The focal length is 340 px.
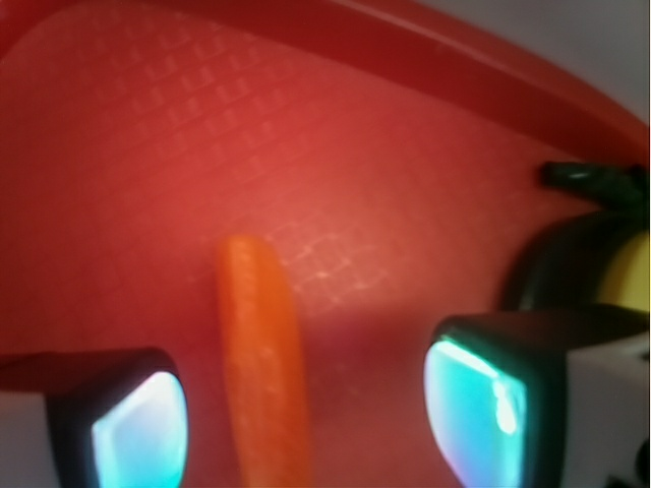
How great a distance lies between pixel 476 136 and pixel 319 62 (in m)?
0.06

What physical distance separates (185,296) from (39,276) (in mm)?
46

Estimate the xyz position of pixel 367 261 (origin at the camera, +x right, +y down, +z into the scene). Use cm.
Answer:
(1.9, 0.4, 11.1)

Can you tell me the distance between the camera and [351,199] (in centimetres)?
11.2

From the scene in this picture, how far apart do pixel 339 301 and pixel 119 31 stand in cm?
11.8

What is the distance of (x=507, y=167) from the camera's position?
0.12m

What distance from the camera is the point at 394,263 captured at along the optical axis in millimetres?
112

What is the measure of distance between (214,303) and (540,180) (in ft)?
0.41

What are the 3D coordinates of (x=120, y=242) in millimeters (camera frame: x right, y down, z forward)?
(-58, -2, 102)

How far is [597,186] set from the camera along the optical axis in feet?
0.38

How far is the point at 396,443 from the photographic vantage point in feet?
0.35

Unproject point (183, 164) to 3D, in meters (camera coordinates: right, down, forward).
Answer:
(-0.040, -0.027, 0.106)

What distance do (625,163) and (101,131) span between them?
0.19m

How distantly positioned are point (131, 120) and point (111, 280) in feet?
0.17

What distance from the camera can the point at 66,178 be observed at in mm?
101

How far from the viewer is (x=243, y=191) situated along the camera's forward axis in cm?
10.8

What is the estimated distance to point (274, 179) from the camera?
11.0 cm

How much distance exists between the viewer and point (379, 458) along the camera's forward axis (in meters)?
0.11
